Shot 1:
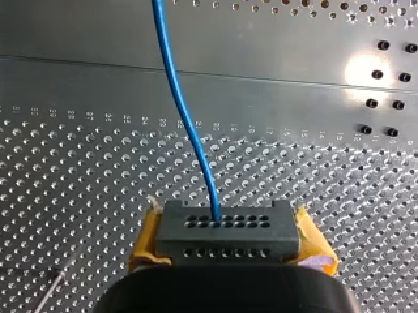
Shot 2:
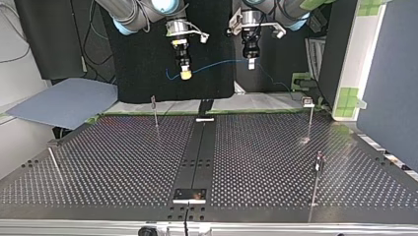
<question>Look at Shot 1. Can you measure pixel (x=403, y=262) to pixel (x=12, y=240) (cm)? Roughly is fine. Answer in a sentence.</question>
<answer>The distance of pixel (x=403, y=262) from pixel (x=12, y=240) is about 48 cm.</answer>
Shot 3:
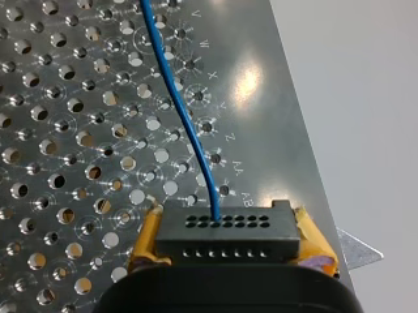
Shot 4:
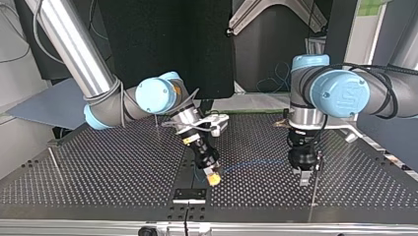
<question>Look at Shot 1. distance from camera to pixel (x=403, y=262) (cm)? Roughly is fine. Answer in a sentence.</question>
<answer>From where the picture was taken, pixel (x=403, y=262) is about 48 cm away.</answer>
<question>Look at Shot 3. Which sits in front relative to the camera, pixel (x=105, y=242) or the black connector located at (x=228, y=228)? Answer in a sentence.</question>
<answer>When pixel (x=105, y=242) and the black connector located at (x=228, y=228) are compared by distance to the camera, the closer is the black connector located at (x=228, y=228).</answer>
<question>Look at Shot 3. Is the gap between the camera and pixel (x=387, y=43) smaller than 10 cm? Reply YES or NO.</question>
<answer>NO</answer>
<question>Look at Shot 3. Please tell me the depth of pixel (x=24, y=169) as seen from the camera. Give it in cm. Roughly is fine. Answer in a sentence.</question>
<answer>Seen from the camera, pixel (x=24, y=169) lies at a depth of 22 cm.</answer>
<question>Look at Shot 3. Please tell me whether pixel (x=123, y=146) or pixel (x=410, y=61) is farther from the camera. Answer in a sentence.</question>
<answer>As for pixel (x=123, y=146) and pixel (x=410, y=61), the farther away is pixel (x=410, y=61).</answer>
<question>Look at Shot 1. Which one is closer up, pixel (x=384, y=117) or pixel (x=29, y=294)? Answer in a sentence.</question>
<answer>Out of pixel (x=384, y=117) and pixel (x=29, y=294), closest to the camera is pixel (x=384, y=117).</answer>
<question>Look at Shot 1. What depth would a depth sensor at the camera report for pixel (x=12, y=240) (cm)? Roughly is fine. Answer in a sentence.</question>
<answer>Seen from the camera, pixel (x=12, y=240) lies at a depth of 48 cm.</answer>
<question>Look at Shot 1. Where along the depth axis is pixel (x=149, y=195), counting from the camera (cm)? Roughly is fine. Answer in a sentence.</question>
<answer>The estimated depth of pixel (x=149, y=195) from the camera is 46 cm.</answer>
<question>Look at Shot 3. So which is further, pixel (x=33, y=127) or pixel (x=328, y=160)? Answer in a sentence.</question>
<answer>Comparing how far pixel (x=33, y=127) and pixel (x=328, y=160) are from the camera, the farther is pixel (x=328, y=160).</answer>
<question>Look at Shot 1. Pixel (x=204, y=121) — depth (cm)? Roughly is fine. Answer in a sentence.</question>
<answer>Looking through the camera, pixel (x=204, y=121) is about 44 cm away.</answer>
